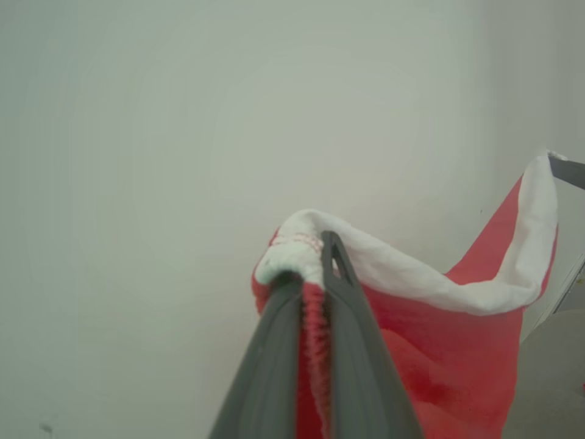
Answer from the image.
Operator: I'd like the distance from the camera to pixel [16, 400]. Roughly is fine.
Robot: roughly 20 centimeters
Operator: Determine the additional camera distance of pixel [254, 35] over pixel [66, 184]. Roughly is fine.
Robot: roughly 5 centimeters
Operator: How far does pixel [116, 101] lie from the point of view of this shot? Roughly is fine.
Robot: roughly 22 centimeters
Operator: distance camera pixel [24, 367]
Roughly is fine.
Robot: roughly 20 centimeters
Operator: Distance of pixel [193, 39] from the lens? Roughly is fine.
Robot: roughly 24 centimeters
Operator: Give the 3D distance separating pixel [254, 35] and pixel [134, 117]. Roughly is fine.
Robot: roughly 13 centimeters
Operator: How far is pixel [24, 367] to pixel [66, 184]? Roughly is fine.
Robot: roughly 13 centimeters
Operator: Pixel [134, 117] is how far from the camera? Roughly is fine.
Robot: roughly 22 centimeters
